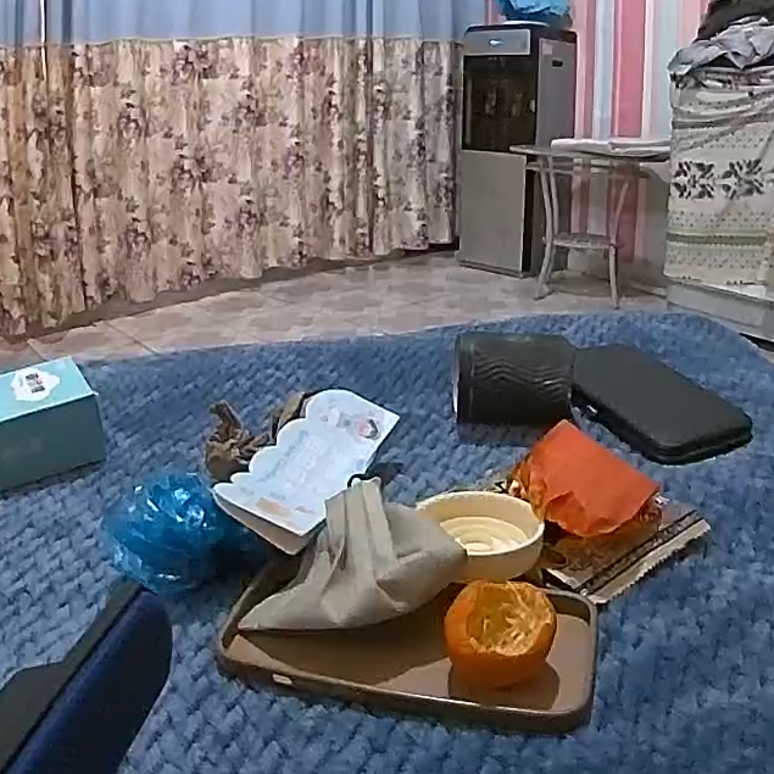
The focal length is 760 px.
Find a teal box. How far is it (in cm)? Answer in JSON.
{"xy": [3, 432], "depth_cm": 37.8}
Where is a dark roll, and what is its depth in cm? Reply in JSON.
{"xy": [505, 377], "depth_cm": 46.8}
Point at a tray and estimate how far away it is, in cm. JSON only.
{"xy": [396, 662], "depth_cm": 28.4}
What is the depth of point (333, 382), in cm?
53.9
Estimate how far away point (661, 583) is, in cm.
33.5
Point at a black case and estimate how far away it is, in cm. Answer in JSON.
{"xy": [640, 399], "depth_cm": 50.1}
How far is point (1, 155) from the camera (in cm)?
193.4
